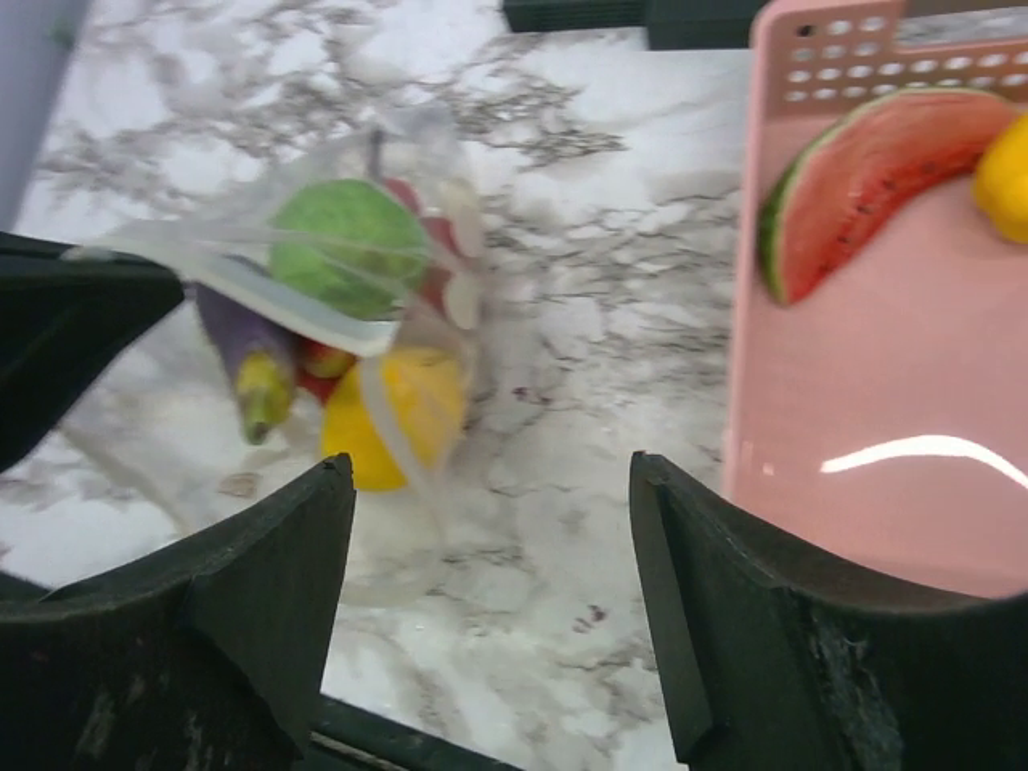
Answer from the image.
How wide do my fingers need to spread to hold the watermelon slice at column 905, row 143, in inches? I'd estimate 2.3 inches.
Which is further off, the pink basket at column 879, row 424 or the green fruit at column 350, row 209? That would be the pink basket.
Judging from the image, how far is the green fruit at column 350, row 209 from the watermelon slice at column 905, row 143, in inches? ~11.1 inches
